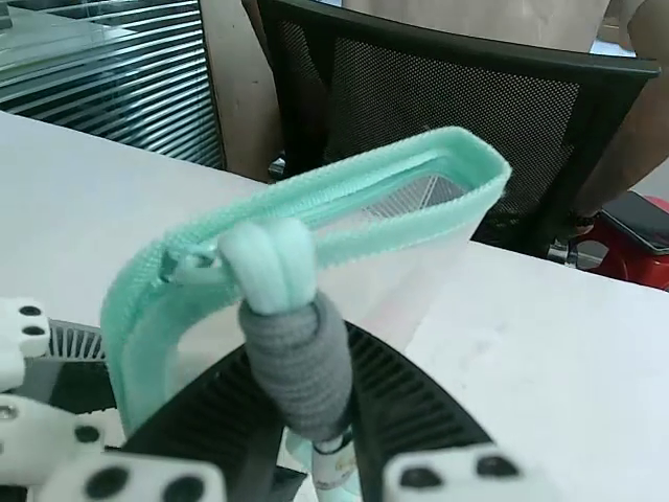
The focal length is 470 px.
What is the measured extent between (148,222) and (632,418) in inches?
17.14

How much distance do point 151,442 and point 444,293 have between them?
1.172 ft

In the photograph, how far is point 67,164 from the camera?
1.798 feet

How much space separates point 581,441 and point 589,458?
1.2 cm

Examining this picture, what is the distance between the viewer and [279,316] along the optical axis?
90 mm

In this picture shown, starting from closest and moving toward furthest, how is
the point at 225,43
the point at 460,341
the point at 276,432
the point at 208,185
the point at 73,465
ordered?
the point at 73,465
the point at 276,432
the point at 460,341
the point at 208,185
the point at 225,43

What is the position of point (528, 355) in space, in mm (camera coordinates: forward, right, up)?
(364, 153, -85)

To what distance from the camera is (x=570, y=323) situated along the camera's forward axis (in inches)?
15.60

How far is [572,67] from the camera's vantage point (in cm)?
54.1

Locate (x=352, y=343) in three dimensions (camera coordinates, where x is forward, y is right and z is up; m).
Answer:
(0.119, 0.006, -0.025)

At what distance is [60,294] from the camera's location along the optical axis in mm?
382

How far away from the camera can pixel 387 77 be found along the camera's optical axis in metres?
0.654

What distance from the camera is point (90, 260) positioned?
0.417 m

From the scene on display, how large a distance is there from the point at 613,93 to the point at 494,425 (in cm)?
43.2

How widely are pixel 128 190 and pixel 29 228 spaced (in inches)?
4.00

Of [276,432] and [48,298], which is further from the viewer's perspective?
[48,298]

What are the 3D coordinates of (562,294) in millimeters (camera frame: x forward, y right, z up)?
(426, 210, -45)

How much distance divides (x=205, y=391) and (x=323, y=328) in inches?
1.11

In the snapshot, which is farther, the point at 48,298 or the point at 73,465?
the point at 48,298

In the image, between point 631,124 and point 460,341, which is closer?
point 460,341

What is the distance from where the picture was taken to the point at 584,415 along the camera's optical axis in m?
0.324

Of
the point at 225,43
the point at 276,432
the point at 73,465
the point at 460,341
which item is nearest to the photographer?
the point at 73,465

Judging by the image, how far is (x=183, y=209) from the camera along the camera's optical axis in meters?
0.491
